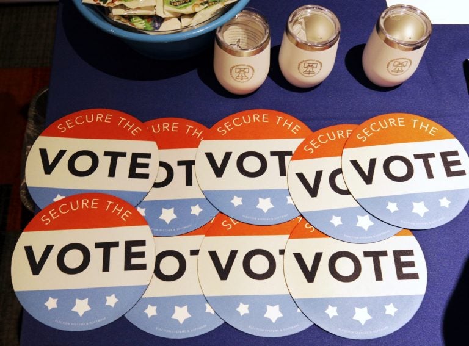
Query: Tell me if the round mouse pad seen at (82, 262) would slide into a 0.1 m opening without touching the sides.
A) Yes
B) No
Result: B
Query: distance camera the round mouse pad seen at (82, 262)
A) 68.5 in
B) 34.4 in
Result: B
